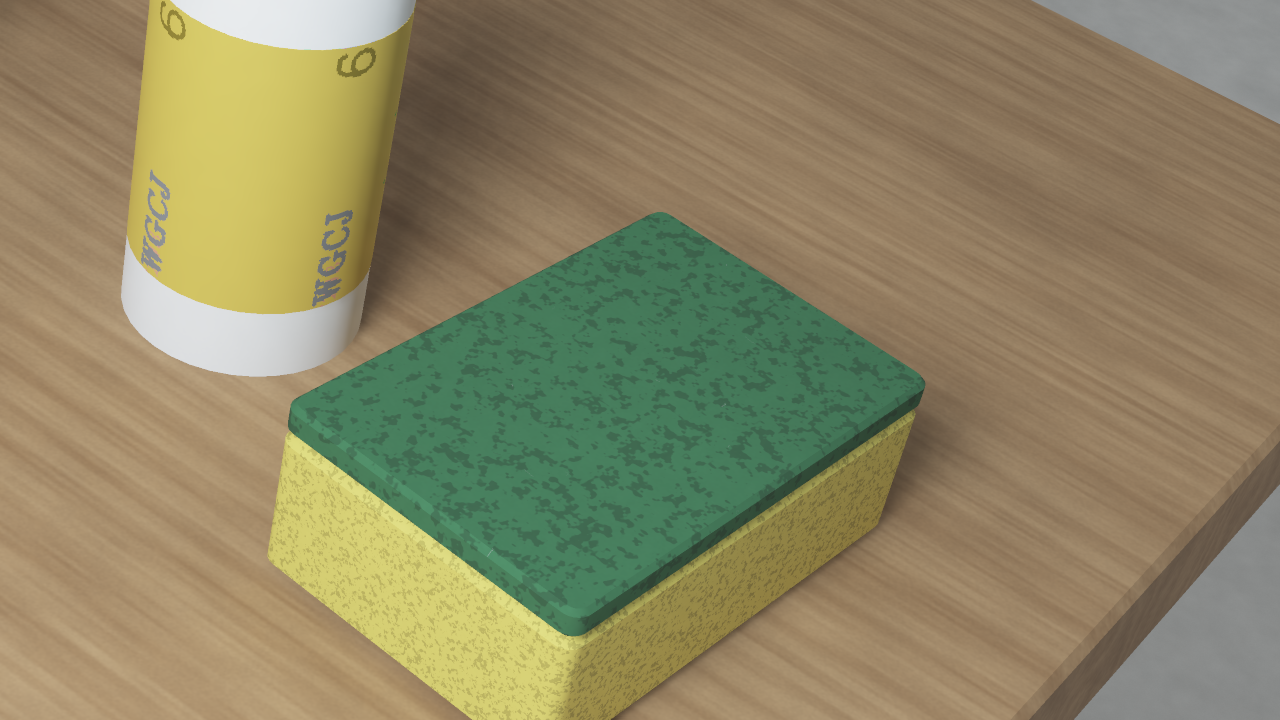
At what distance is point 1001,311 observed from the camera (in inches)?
21.64

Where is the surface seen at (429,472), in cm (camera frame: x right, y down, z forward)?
(-3.4, 1.8, 41.2)

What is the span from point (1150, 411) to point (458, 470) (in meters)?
0.181

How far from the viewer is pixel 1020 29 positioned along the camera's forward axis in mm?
656

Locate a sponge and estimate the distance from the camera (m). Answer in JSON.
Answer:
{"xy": [589, 474], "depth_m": 0.419}

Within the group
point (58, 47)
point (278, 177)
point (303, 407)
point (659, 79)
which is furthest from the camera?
point (659, 79)

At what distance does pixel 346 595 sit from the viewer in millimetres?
427

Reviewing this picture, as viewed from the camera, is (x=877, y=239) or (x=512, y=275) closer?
(x=512, y=275)

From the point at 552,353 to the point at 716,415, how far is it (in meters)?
0.031

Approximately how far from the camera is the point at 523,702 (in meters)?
0.407

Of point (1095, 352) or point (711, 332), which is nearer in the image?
point (711, 332)

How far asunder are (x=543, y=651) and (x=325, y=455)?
5.0 cm

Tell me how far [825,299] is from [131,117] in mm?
153

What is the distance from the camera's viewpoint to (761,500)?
425mm

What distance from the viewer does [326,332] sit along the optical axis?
0.482 m

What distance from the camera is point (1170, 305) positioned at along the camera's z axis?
56.5 centimetres

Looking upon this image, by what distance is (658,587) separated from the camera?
1.351 feet

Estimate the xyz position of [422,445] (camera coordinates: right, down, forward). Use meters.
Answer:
(-0.036, 0.014, 0.417)
